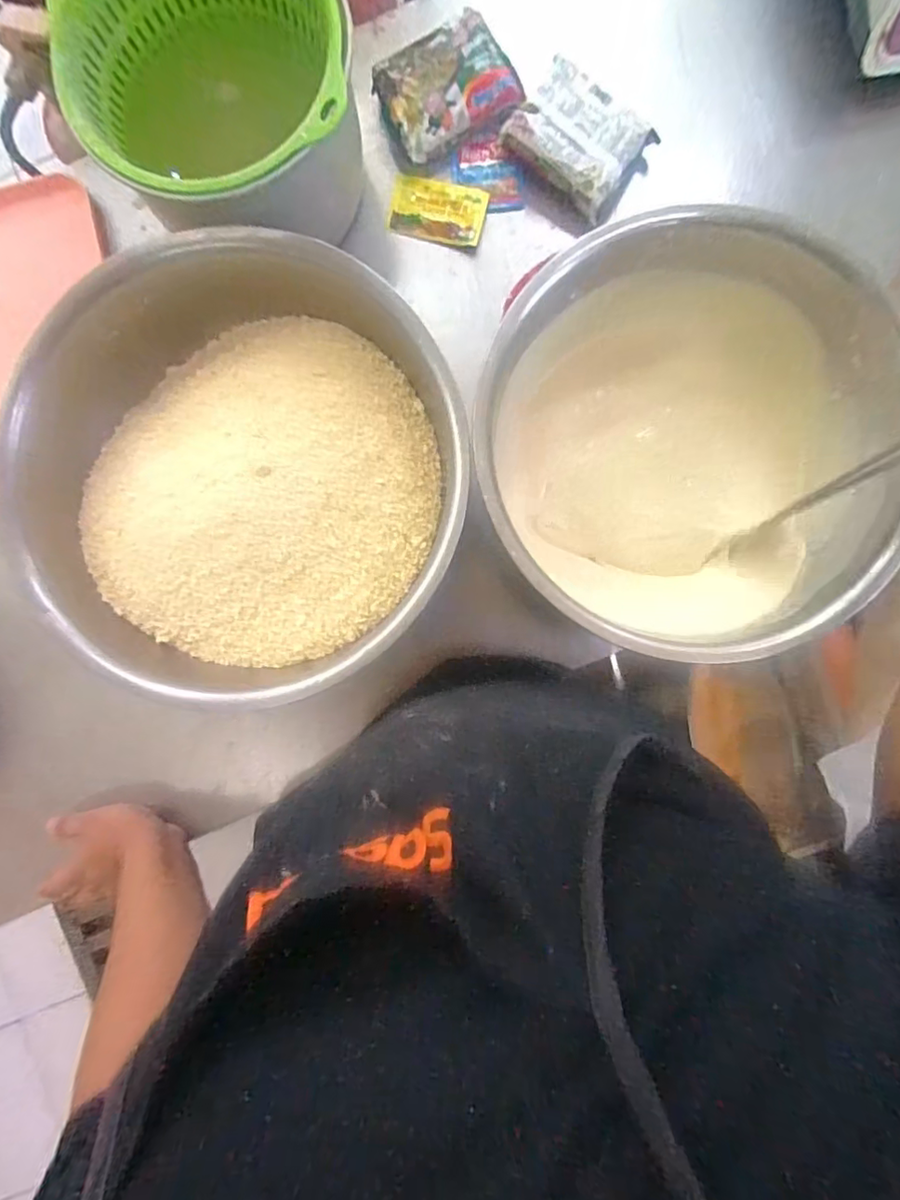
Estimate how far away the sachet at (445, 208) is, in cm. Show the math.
Edges: (390, 199), (485, 223)
Physical size ≈ 10.0 cm
Apparent size = √((485 − 390)² + (223 − 199)²) = 98 px
Focal length ≈ 560 px
Depth = focal length × physical size / apparent size = 560 × 10.0 / 98 = 57.1 cm
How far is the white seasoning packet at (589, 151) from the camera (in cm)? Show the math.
Edges: (510, 114), (617, 201)
Physical size ≈ 13.5 cm
Apparent size = √((617 − 510)² + (201 − 114)²) = 138 px
Depth = focal length × physical size / apparent size = 560 × 13.5 / 138 = 54.8 cm
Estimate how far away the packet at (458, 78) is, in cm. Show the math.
Edges: (387, 132), (508, 57)
Physical size ≈ 14.1 cm
Apparent size = √((508 − 387)² + (132 − 57)²) = 142 px
Depth = focal length × physical size / apparent size = 560 × 14.1 / 142 = 55.6 cm
